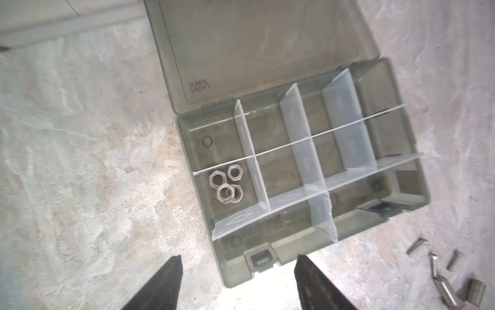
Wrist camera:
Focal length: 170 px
If the photo were rotated a quarter turn clockwise, would the thin pin-like screw at pixel (421, 241) end up nearer the bottom or top? bottom
Sweeping your eyes across this photo in one direction, from which side, left or right, should you start so that the silver nut at pixel (234, 172) is seen before the thin pin-like screw at pixel (421, 241)? left
